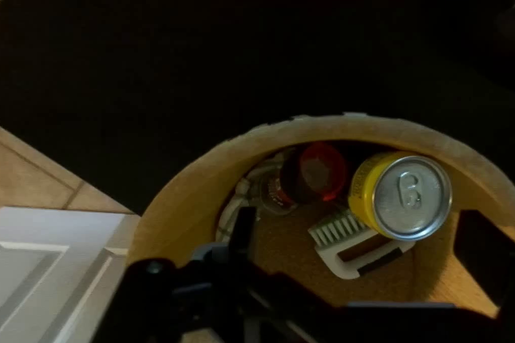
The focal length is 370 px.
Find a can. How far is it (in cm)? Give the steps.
Pixel: (401, 184)
Edges: (351, 182), (450, 208)
Size in pixels = sqrt((450 - 351)**2 + (208 - 182)**2) = 102 px
True size ~ 6.4 cm
Distance = focal length * true size / size in pixels = 370 * 6.4 / 102 = 23.2 cm
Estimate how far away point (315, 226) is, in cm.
35.1
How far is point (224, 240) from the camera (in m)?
0.352
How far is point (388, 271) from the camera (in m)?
0.374
